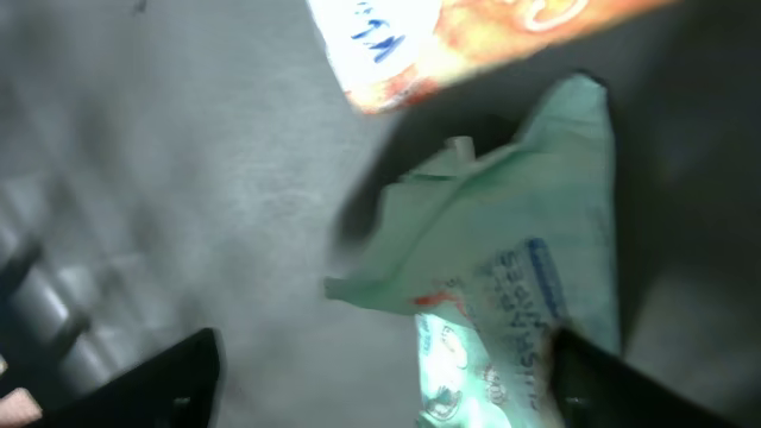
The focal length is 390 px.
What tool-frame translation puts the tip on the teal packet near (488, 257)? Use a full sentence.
Your fingertips get to the teal packet near (488, 257) if you move the hand 2.4 cm to the right, 2.6 cm up and 0.3 cm forward.

